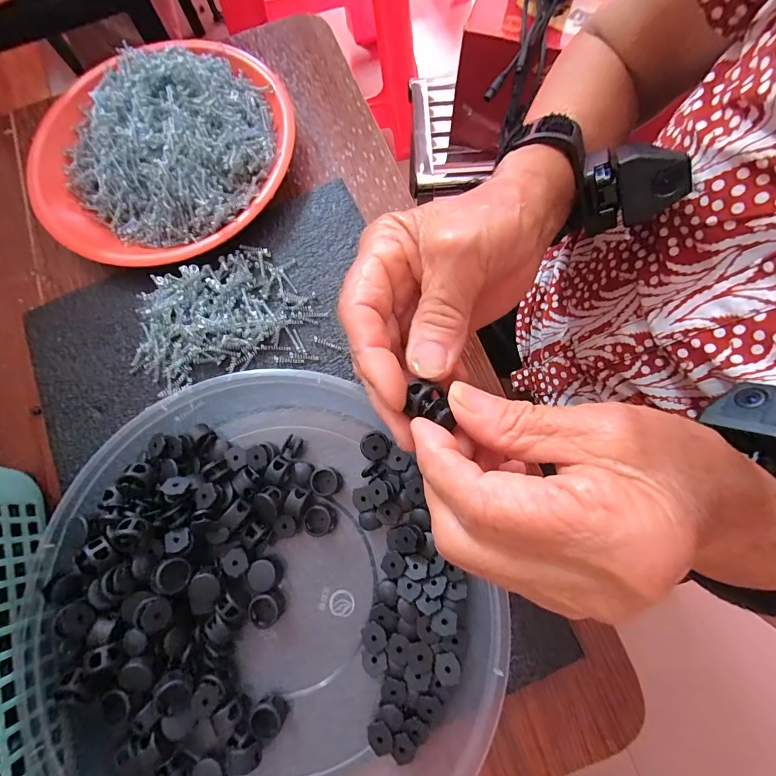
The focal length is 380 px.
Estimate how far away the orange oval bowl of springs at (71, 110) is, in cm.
27.3
